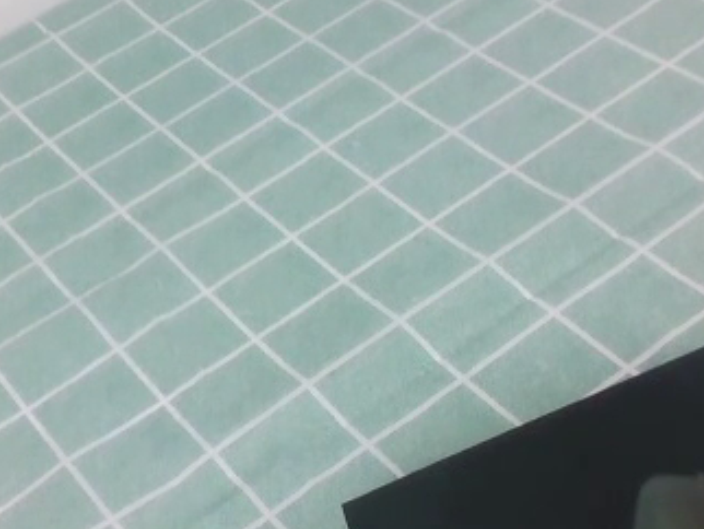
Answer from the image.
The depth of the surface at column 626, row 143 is 586 millimeters.
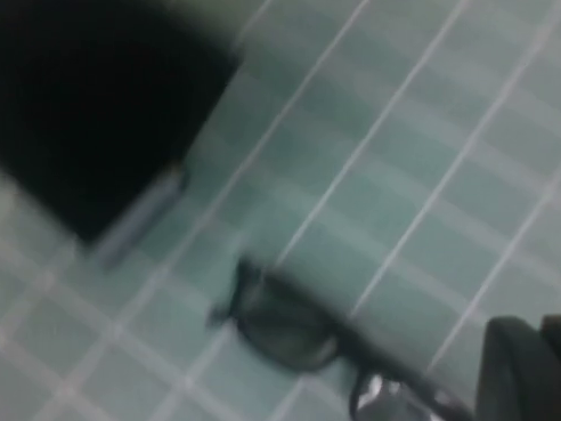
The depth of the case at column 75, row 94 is 370 millimeters.
